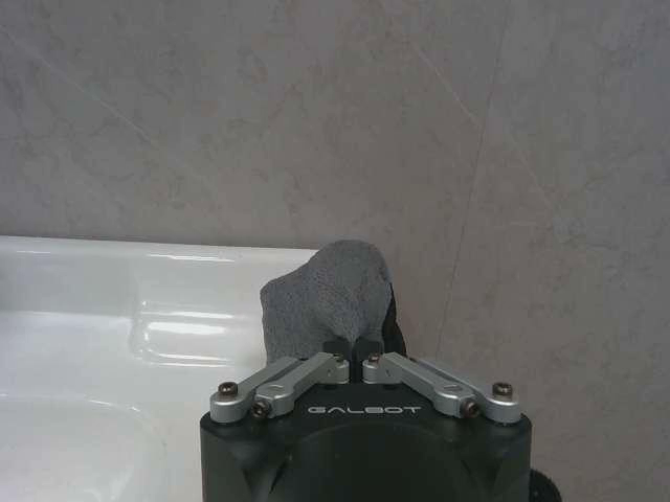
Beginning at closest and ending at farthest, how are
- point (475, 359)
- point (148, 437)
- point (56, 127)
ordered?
point (148, 437) → point (56, 127) → point (475, 359)

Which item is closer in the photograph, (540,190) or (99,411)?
(99,411)

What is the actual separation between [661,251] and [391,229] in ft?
0.865

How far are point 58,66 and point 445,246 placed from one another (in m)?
0.356

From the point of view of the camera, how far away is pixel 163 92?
1.047ft

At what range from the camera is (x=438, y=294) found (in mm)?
413

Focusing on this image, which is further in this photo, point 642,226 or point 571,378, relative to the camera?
point 571,378

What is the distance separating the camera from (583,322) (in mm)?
430

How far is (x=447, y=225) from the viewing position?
377 millimetres

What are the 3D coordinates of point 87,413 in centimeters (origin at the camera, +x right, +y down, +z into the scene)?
(-18.2, 12.1, 30.5)

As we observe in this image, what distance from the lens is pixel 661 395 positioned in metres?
0.479

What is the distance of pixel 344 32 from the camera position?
30.0 cm

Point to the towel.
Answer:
(327, 298)

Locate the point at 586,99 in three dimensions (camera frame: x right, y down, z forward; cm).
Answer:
(20.7, -12.4, 32.2)

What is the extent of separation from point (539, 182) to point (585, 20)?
4.92 inches

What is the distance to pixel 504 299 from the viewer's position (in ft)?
1.368

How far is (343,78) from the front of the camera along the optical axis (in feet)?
1.035

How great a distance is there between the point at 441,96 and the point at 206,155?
0.199 m
